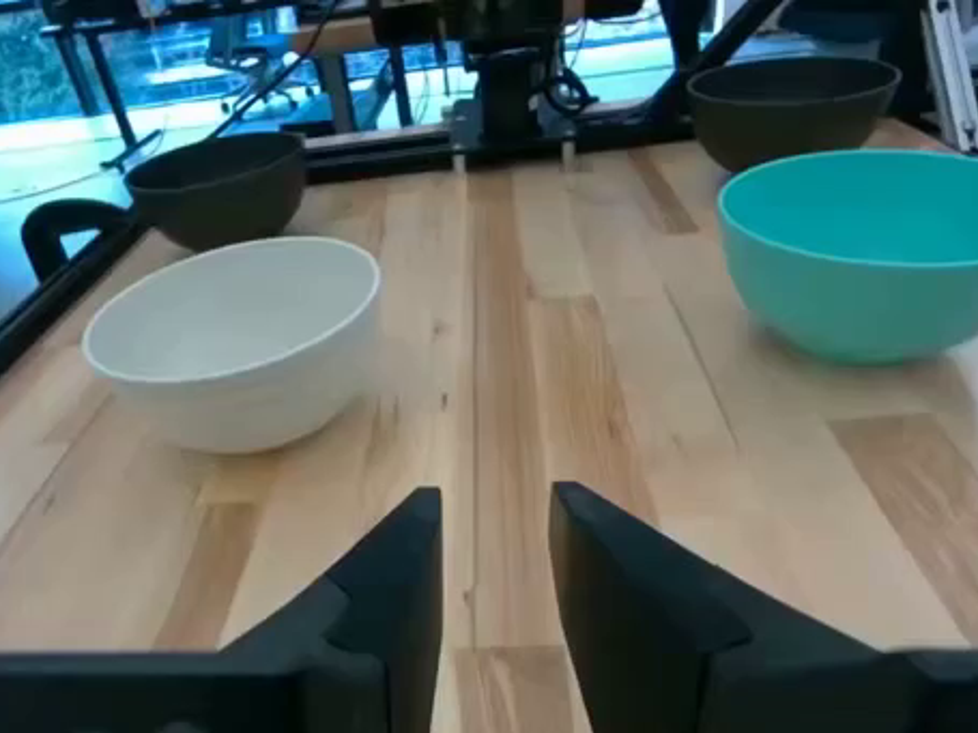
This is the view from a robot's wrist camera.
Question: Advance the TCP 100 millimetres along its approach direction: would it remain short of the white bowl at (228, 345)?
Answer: Yes.

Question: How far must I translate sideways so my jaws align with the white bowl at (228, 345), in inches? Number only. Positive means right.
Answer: -5.0

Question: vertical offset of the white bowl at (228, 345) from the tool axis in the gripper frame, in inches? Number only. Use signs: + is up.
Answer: -2.2

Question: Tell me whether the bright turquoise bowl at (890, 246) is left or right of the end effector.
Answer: right

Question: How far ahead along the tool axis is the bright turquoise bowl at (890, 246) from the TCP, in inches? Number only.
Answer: 11.7

